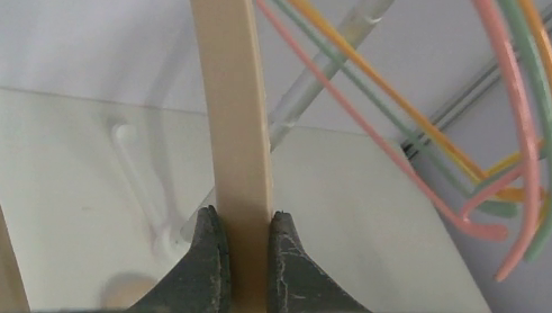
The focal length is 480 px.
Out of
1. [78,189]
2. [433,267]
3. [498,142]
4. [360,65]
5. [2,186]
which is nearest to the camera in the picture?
[360,65]

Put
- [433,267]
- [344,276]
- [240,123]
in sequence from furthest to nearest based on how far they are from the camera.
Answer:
1. [433,267]
2. [344,276]
3. [240,123]

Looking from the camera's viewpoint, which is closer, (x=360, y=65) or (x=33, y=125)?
(x=360, y=65)

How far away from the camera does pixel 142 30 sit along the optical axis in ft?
1.974

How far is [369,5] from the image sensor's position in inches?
13.89

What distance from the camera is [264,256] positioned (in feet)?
0.339

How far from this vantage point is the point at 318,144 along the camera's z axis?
875 millimetres

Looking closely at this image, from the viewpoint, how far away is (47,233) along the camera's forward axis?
51.8 centimetres

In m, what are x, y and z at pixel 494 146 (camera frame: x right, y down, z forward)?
(0.406, -0.017, 0.913)

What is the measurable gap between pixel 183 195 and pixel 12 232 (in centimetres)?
21.4

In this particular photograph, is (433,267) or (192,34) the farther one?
(433,267)

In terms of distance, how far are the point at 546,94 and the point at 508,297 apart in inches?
28.77

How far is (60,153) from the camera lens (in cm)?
58.8

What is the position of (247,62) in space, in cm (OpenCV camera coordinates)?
(-0.7, -2.3, 12.0)

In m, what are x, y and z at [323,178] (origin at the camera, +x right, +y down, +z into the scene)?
(0.079, 0.037, 0.821)

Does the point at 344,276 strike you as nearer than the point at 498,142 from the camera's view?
Yes

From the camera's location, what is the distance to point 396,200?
892 millimetres

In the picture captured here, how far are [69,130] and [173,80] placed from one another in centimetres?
16.0

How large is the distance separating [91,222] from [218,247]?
0.490 m

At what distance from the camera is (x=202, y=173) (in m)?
0.687

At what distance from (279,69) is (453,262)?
18.25 inches

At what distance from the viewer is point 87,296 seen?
0.498m

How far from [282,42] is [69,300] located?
1.432 feet
